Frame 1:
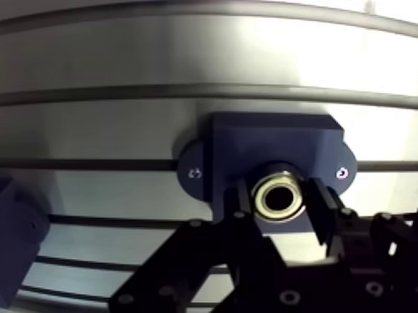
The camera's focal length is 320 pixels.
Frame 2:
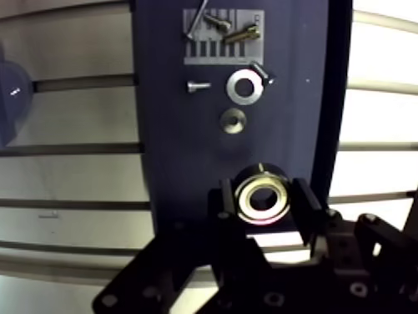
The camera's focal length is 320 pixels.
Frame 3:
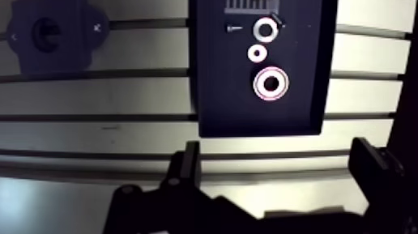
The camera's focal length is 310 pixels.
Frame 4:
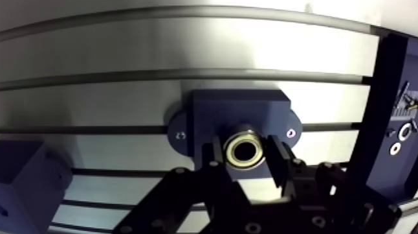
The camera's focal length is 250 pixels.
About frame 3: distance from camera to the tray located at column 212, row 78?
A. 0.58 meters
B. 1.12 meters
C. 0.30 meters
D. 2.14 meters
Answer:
C. 0.30 meters
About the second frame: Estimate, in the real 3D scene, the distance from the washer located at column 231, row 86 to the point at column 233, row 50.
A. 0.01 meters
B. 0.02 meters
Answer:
B. 0.02 meters
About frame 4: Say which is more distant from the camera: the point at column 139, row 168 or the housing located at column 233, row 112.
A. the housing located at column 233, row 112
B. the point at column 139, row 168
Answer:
B. the point at column 139, row 168
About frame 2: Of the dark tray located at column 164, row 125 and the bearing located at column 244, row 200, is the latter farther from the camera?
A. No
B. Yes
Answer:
A. No
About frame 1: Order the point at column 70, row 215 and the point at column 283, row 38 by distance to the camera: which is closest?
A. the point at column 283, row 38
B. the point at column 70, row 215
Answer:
A. the point at column 283, row 38
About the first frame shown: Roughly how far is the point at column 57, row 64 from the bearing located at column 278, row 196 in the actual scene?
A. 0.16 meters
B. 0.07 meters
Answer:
A. 0.16 meters
